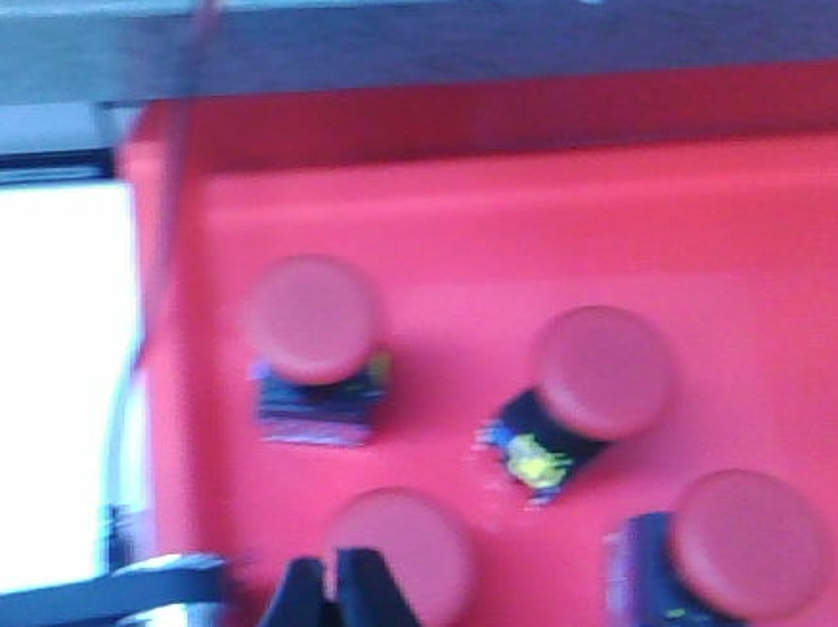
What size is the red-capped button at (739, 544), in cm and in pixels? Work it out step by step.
Physical size ≈ 3.7 cm
Endpoints: (672, 544), (827, 544)
Size in pixels = 827 - 672 = 155 px
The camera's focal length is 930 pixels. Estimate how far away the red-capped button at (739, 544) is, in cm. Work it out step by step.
Distance from the camera = focal length · physical size / size in pixels = 930 · 3.7 / 155 = 22.2 cm
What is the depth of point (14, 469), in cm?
31.7
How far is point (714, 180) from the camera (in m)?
0.36
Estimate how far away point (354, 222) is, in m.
0.35
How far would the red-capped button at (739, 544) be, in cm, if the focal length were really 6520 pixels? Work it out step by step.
Distance from the camera = focal length · physical size / size in pixels = 6520 · 3.7 / 155 = 155.6 cm
